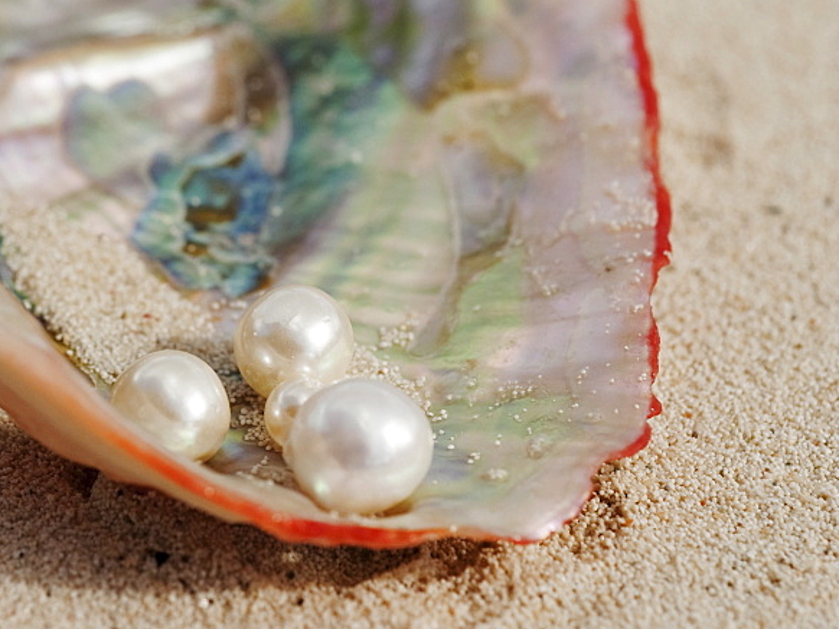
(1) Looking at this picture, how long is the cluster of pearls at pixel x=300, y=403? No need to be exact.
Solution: 2 centimetres.
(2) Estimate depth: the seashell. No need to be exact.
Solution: 17 centimetres.
